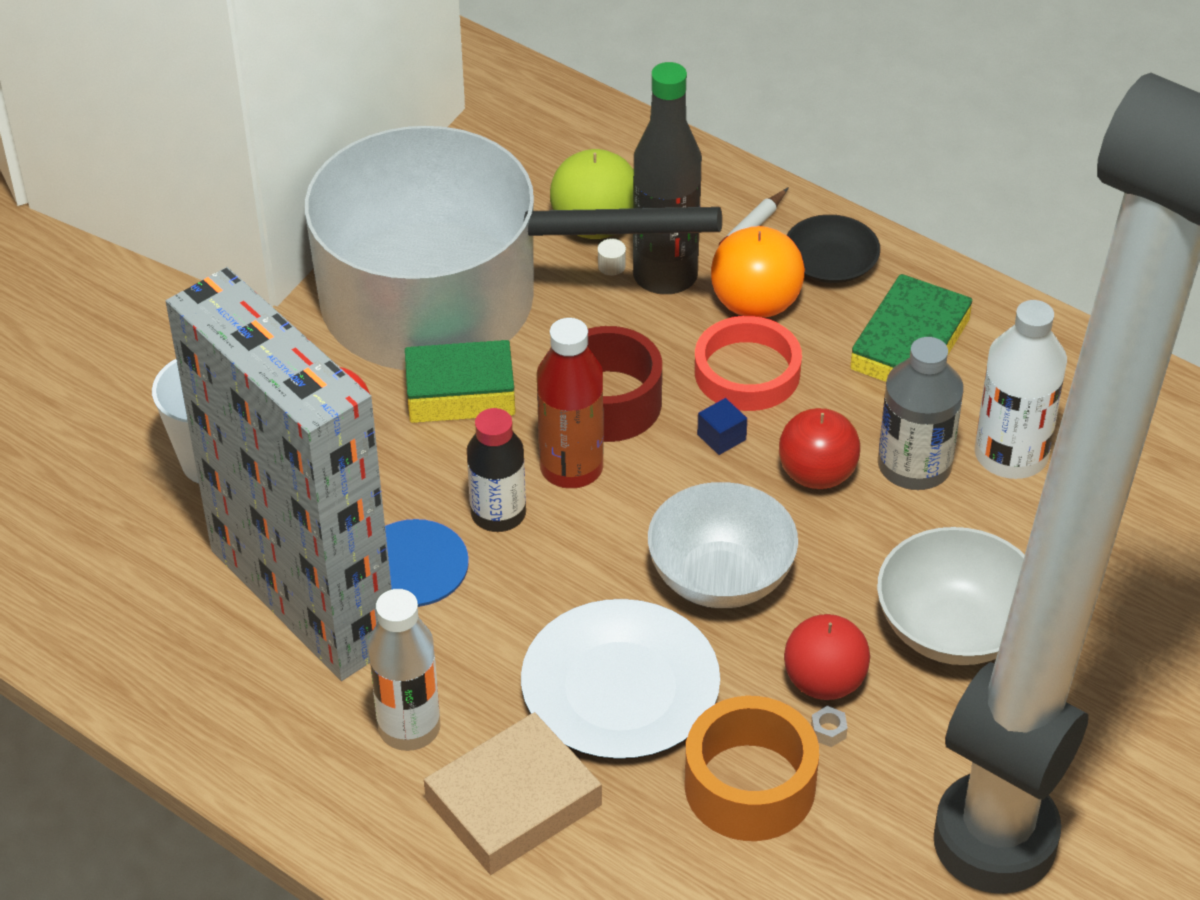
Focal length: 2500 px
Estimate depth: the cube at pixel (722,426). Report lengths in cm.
approx. 212 cm

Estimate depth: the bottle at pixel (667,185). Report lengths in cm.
approx. 217 cm

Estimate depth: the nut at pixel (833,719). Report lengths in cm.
approx. 194 cm

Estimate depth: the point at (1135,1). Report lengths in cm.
approx. 372 cm

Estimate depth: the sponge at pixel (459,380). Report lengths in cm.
approx. 215 cm

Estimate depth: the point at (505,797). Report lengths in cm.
approx. 186 cm

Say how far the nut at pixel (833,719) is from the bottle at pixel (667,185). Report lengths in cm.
approx. 51 cm

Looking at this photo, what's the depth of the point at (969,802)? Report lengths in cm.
approx. 182 cm

